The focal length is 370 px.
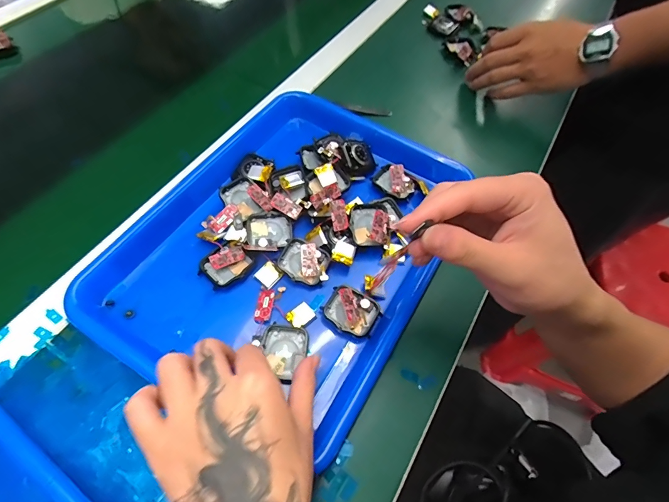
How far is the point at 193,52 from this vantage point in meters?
1.037

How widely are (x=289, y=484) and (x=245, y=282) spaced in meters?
0.174

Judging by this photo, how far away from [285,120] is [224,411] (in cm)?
33.7

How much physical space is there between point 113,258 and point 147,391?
15.3cm

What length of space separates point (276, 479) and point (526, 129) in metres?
0.497

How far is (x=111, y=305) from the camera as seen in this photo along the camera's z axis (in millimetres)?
321

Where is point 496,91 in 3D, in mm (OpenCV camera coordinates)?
(207, -203, 478)

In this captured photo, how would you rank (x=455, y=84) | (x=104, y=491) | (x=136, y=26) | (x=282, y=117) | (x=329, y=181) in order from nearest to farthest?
(x=104, y=491)
(x=329, y=181)
(x=282, y=117)
(x=455, y=84)
(x=136, y=26)

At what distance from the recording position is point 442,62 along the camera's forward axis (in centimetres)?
54.0

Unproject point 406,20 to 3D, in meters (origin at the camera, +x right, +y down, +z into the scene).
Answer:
(0.114, -0.363, 0.589)

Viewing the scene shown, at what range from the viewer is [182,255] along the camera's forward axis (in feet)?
1.149

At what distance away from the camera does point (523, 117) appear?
0.482 m

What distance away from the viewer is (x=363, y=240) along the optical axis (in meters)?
0.357

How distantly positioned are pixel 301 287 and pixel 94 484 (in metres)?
0.205

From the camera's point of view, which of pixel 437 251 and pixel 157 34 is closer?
pixel 437 251

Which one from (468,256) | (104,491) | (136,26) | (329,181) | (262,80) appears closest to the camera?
(468,256)

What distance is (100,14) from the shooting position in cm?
100.6

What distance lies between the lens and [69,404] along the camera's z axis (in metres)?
0.289

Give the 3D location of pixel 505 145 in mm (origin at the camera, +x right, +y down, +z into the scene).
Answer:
(239, -148, 523)

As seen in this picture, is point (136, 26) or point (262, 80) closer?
point (136, 26)

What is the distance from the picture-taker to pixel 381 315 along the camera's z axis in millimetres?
328

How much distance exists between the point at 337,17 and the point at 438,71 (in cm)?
140.6

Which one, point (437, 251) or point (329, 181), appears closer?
point (437, 251)
